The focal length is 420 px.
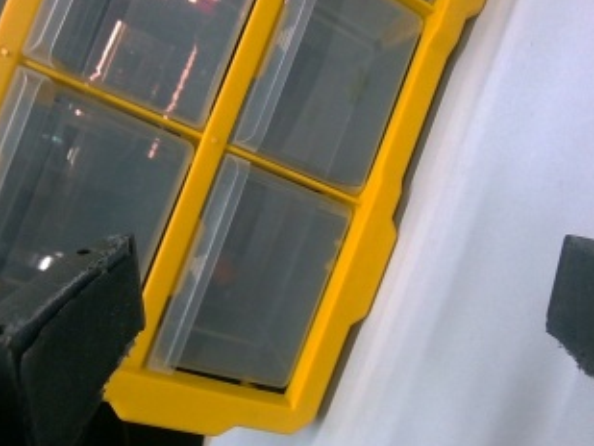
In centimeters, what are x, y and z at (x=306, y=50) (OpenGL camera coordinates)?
(0.5, 9.2, -22.2)

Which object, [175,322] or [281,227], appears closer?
[175,322]

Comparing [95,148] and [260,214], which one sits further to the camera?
[260,214]

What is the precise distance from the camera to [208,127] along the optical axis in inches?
8.15

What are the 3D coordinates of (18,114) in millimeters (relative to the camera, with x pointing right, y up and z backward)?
(-121, 47, -183)

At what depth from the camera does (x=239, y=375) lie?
0.230 meters

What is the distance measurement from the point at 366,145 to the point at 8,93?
0.175 meters

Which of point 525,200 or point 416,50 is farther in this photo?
point 416,50

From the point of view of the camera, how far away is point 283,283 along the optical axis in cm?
23.8

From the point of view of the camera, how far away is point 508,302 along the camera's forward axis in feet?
0.528

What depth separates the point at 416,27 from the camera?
0.801ft

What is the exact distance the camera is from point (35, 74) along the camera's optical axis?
18.3 cm

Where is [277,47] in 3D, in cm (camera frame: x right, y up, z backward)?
(-1.0, 9.0, -21.3)

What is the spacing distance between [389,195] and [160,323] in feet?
0.457

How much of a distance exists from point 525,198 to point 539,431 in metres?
0.088

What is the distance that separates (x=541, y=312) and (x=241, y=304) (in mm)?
144

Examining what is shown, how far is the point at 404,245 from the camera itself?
23.6cm

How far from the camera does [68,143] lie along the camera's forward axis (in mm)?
193

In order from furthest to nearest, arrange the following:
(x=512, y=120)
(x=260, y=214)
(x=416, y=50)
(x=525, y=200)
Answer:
(x=416, y=50)
(x=260, y=214)
(x=512, y=120)
(x=525, y=200)

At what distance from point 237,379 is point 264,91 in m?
0.156

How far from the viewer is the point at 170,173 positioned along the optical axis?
210 mm

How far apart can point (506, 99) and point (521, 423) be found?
0.145 meters

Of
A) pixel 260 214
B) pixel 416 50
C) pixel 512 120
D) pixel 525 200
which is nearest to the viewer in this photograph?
pixel 525 200
